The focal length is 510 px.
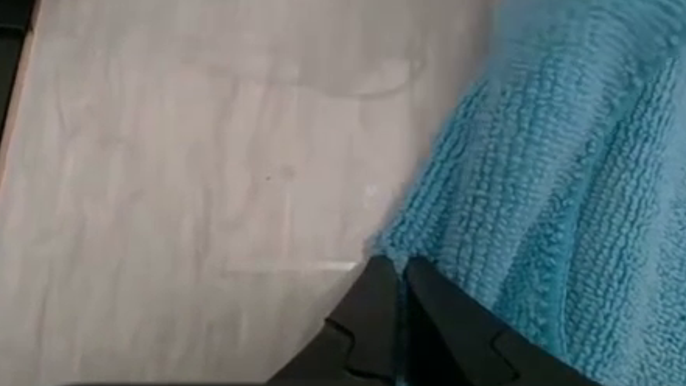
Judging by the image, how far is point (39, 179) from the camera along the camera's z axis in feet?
0.346

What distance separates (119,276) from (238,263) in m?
0.025

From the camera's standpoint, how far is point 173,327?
4.22 inches

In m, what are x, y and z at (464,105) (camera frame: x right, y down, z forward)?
(0.031, -0.022, 0.125)

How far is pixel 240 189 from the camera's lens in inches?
4.54

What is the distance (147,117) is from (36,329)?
4.9 centimetres

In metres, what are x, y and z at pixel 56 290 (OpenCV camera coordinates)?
(-0.059, 0.020, 0.105)

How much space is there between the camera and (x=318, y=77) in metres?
0.123

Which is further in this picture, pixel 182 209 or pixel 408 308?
pixel 182 209

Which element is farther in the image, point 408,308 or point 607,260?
point 607,260

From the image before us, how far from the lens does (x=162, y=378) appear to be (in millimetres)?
104

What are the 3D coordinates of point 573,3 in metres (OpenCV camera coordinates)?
(0.059, -0.048, 0.125)

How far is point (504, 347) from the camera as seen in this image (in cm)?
6.6

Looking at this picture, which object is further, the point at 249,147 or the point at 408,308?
the point at 249,147

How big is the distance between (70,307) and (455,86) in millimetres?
103

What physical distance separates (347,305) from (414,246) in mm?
40

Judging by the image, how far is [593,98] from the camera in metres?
0.122

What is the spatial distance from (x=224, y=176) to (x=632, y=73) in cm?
10.7

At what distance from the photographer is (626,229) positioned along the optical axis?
0.404 feet

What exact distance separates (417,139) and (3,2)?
9.8 cm

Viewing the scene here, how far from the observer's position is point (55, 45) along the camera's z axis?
11.2 cm
